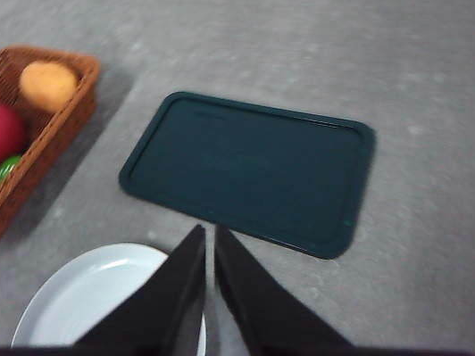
- gripper-frame offset to the plate at (x=82, y=293): left: 13 cm, down: 22 cm and forward: 22 cm
